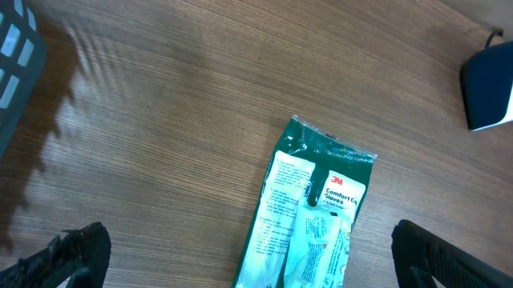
Prompt: what sideways move puts the gripper in line with the package at pixel x=319, y=169?
Response: Right by 7.5 centimeters

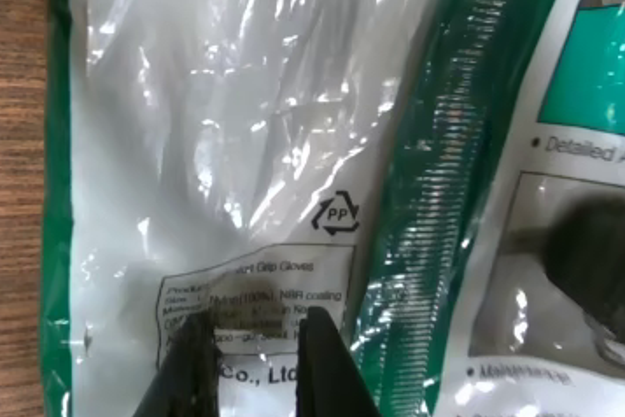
Prompt: what sideways move puts the gripper in line with the package at pixel x=620, y=81?
Response: Right by 6.1 centimeters

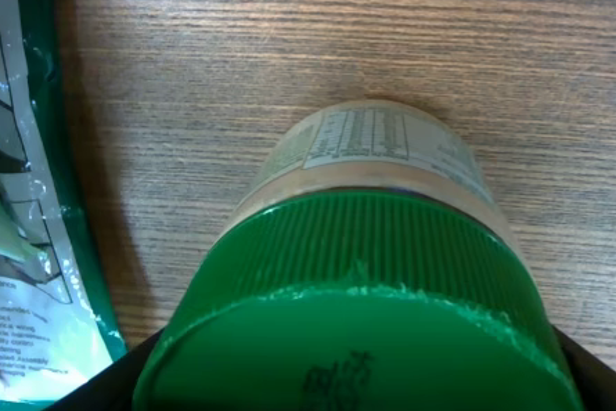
Prompt: what sideways move puts the gripper in line with the package at pixel x=18, y=285?
Response: Left by 11.8 centimeters

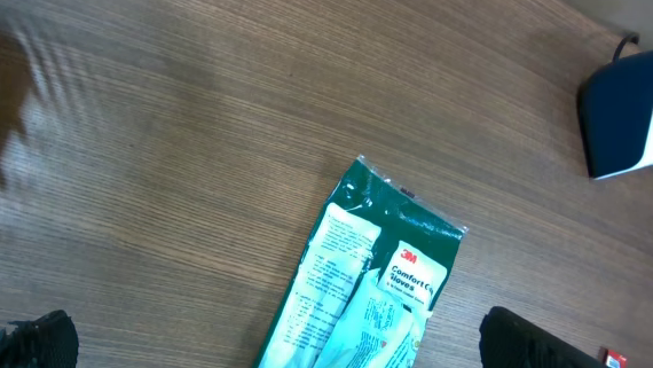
Prompt: what sideways move puts the gripper in line with the package at pixel x=382, y=248?
Response: Right by 8.0 centimeters

